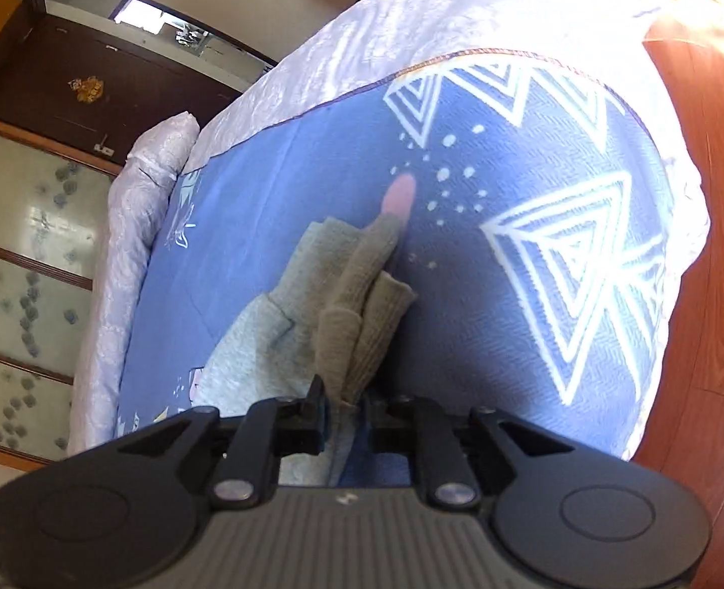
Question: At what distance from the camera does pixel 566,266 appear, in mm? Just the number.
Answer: 120

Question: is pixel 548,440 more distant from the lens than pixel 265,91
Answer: Nope.

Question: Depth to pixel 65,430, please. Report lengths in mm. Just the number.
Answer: 1709

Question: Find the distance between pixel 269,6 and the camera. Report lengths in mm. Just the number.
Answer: 1284

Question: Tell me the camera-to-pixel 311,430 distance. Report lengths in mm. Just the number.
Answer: 90

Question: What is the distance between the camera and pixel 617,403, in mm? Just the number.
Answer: 113

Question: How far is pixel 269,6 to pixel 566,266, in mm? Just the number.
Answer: 1793

